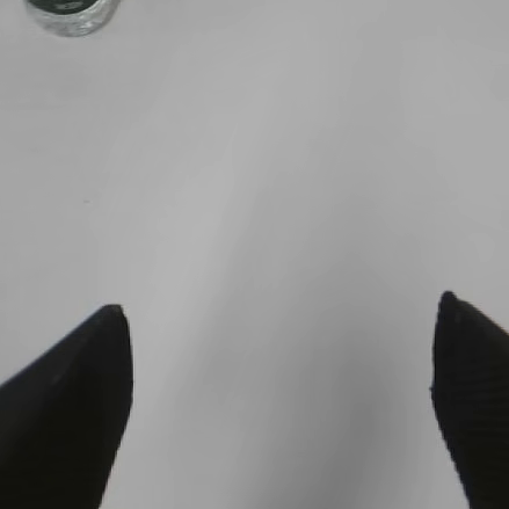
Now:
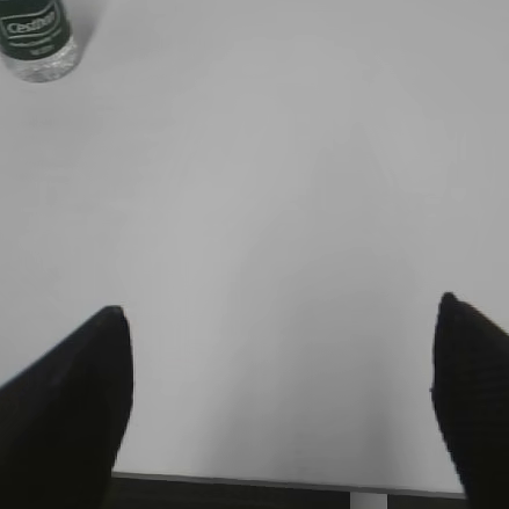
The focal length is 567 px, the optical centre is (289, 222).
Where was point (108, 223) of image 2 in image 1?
[109, 223]
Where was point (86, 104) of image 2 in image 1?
[109, 73]
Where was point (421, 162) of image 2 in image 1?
[458, 216]
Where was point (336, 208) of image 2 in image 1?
[357, 253]
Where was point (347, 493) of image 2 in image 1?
out of view
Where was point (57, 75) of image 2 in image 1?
[84, 32]
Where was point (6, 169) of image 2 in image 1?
[9, 136]
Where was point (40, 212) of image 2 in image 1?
[38, 196]
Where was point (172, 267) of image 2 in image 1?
[169, 288]
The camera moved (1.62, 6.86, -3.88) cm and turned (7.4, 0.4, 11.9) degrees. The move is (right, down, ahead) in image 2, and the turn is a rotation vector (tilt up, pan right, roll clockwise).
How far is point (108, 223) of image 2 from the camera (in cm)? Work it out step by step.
Match in image 1: (109, 223)
Lens distortion: small
With the camera's turn undone = (109, 223) rotated by (-7.4, -0.4, -11.9) degrees = (114, 334)
Shift in y = 334 − 223 = 111 px
Pixels from centre = 334 − 222 = 112 px
Depth = (focal length × move down − pixels from centre × move ahead) / shift = (567 × 6.86 − 112 × (-3.88)) / 111 = (3889.62 − (-434.56)) / 111 = 4324.18 / 111 = 39.0 cm
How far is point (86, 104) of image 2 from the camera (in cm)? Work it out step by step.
Match in image 1: (109, 73)
Lens distortion: small
With the camera's turn undone = (109, 73) rotated by (-7.4, -0.4, -11.9) degrees = (90, 188)
Shift in y = 188 − 104 = 84 px
Pixels from centre = 188 − 222 = -34 px
Depth = (focal length × move down − pixels from centre × move ahead) / shift = (567 × 6.86 − (-34) × (-3.88)) / 84 = (3889.62 − 131.92) / 84 = 3757.7 / 84 = 44.7 cm
